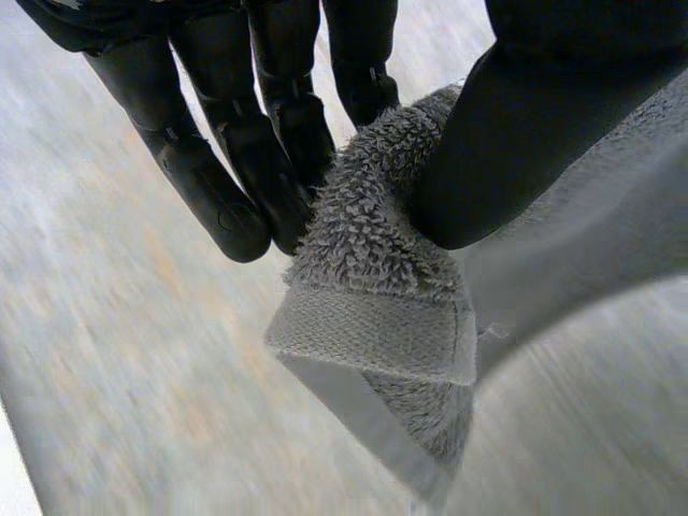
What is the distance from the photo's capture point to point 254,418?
484 millimetres

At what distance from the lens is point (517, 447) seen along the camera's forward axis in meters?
0.483

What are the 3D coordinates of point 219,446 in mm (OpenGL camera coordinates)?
(-142, -210, -475)

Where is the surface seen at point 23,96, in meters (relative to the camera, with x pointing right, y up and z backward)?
(-0.453, 0.233, -0.588)

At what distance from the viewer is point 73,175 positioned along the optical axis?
0.559m

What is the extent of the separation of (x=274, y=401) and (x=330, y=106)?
405mm

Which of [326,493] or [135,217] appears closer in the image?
[326,493]

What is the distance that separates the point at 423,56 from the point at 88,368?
62.2 centimetres

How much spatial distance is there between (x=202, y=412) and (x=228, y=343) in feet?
0.270

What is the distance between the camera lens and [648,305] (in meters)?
0.535

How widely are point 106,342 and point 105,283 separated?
74mm

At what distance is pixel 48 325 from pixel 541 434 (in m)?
0.601

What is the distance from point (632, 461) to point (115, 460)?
1.937 feet

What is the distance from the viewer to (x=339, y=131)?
0.590 m

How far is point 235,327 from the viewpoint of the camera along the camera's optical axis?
0.512 metres

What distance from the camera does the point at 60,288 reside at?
51.9 centimetres

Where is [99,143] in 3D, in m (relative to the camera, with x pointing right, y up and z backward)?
(-0.336, 0.162, -0.573)

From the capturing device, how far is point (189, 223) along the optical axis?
54.8cm

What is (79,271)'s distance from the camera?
52.5 cm
